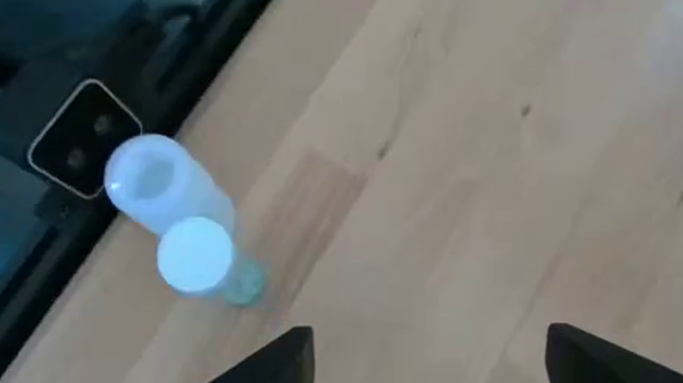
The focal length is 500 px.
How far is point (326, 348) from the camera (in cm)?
22.8
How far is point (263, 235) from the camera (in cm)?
23.9
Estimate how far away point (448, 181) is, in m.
0.244
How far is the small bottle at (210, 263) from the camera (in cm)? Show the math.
True size ≈ 2.6 cm
Edges: (204, 297), (219, 225)
Size in pixels = √((219 − 204)² + (297 − 225)²) = 74 px
Depth = focal length × true size / size in pixels = 500 × 2.6 / 74 = 17.6 cm
